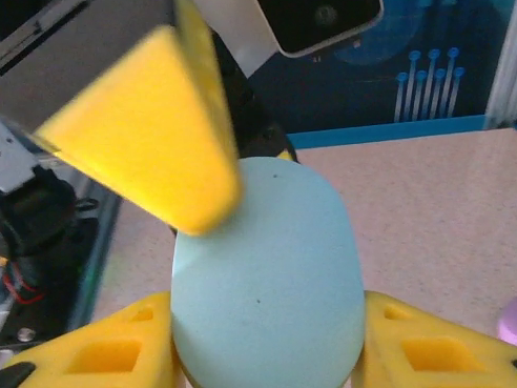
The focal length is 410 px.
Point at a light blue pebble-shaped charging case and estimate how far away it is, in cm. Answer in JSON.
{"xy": [268, 308], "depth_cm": 8.0}
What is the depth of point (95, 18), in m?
0.10
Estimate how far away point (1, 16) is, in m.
0.20
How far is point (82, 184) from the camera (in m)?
0.68
